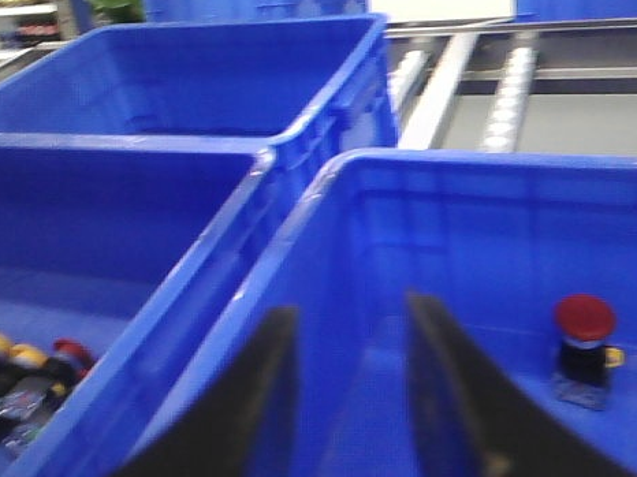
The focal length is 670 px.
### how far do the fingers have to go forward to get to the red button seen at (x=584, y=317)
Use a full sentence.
The forward distance from the fingertips along the gripper's pointing direction to the red button seen at (x=584, y=317) is 28.7 cm.

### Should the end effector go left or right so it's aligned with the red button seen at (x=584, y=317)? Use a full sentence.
To center on the red button seen at (x=584, y=317), the arm must translate right.

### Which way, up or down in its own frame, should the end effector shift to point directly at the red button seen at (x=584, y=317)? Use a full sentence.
For pointing at the red button seen at (x=584, y=317), the required vertical shift in gripper coordinates is down.

